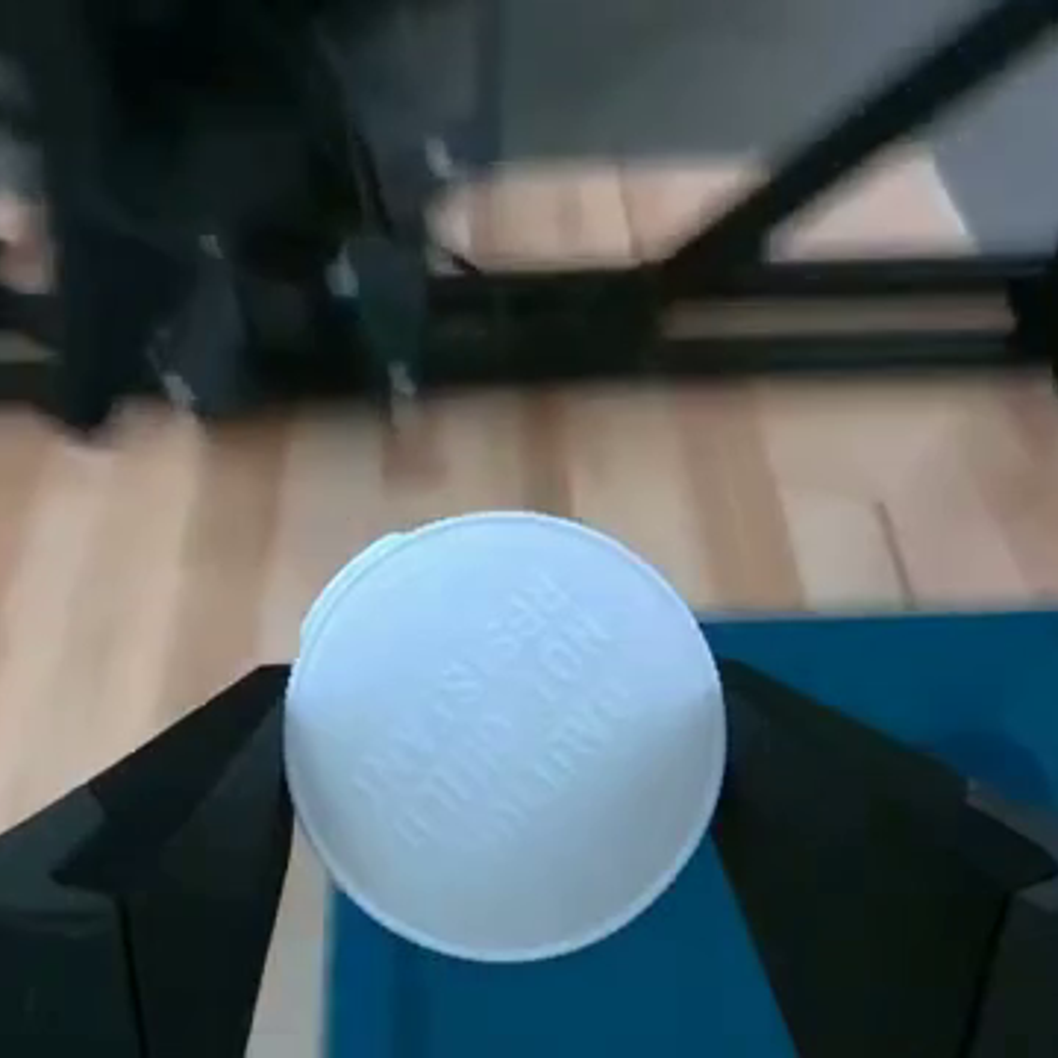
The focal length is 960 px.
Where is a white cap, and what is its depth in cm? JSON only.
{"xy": [506, 715], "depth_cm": 9.6}
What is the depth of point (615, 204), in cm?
56.5
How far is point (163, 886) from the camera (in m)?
0.065
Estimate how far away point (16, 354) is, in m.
0.511
